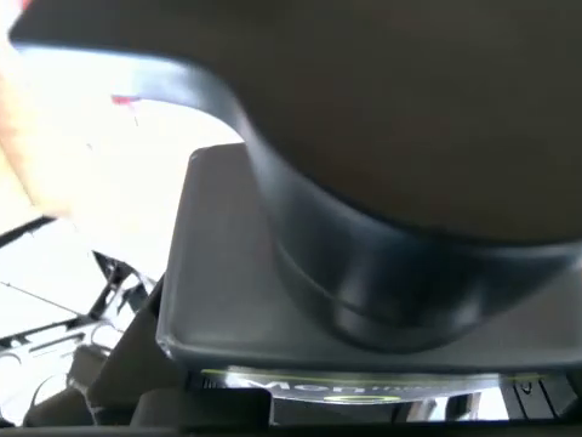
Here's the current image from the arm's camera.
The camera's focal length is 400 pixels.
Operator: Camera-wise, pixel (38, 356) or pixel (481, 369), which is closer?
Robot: Pixel (481, 369).
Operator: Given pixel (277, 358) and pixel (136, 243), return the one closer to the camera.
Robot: Pixel (277, 358).
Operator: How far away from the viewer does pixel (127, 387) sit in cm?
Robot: 7.3 centimeters.
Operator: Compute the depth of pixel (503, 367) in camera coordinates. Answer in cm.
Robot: 6.3 centimeters.
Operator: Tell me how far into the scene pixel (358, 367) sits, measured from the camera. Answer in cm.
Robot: 6.3 centimeters.
